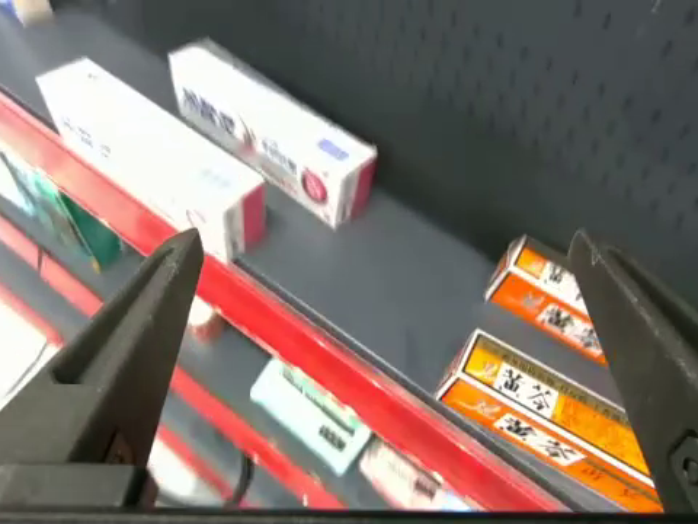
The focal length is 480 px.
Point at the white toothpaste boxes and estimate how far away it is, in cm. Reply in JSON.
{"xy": [198, 139], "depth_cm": 34.5}
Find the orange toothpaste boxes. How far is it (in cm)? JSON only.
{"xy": [543, 396], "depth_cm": 27.0}
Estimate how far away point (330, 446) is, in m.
0.665
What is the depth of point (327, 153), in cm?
34.8
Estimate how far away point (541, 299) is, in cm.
32.9
